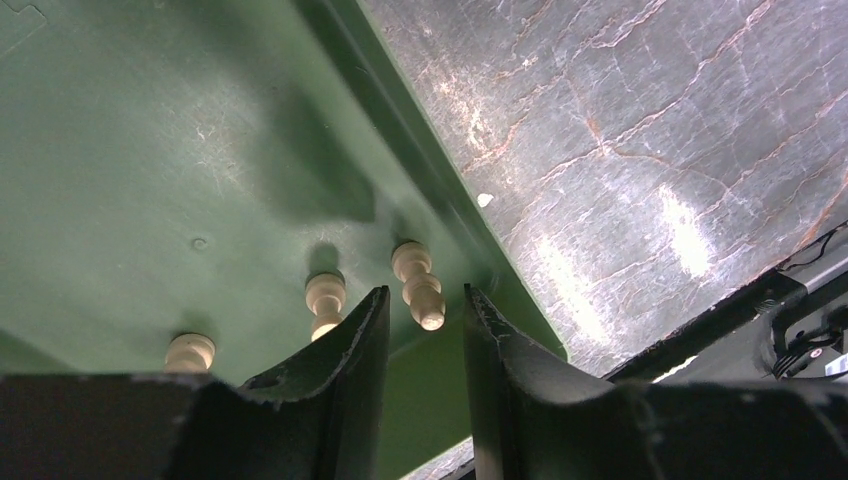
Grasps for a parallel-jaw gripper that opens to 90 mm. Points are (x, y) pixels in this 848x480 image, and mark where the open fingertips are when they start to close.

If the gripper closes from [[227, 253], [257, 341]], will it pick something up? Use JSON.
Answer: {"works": false, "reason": "misses"}

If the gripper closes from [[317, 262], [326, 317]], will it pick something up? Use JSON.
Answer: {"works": true}

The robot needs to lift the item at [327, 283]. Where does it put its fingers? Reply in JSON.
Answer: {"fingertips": [[315, 258], [330, 320]]}

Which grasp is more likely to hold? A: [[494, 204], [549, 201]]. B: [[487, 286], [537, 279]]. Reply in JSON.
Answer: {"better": "B", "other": "misses"}

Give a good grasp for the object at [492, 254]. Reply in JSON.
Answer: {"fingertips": [[463, 266], [562, 280]]}

